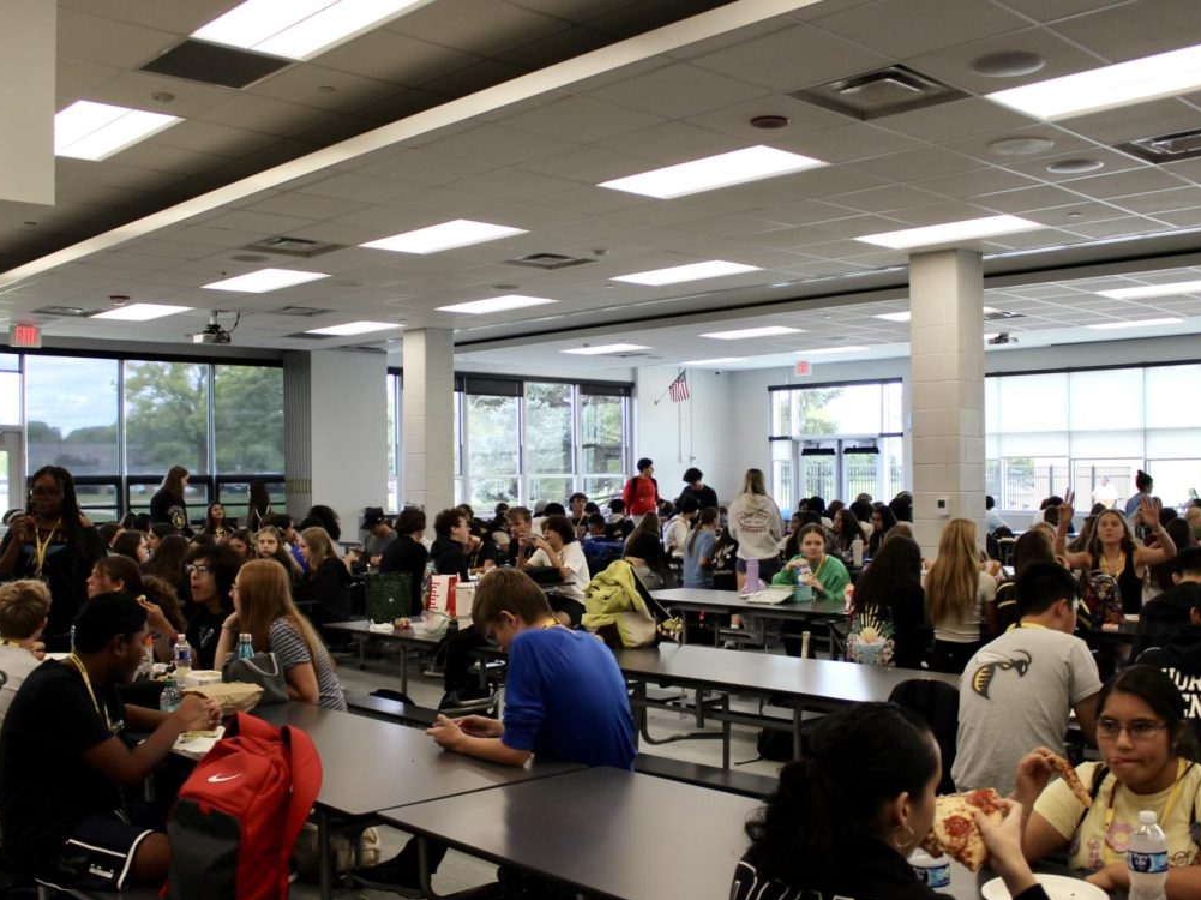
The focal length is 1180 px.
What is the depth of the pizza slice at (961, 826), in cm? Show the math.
Edges: (989, 788), (965, 867)
Physical span ≈ 15.3 cm
Span in pixels = sqrt((989 - 965)^2 + (867 - 788)^2) = 83 px
Distance from the camera = focal length * physical span / span in pixels = 1180 * 15.3 / 83 = 217.5 cm
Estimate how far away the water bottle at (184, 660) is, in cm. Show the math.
Edges: (182, 634), (182, 680)
Physical span ≈ 19.4 cm
Span in pixels = 680 - 634 = 46 px
Distance from the camera = focal length * physical span / span in pixels = 1180 * 19.4 / 46 = 497.7 cm
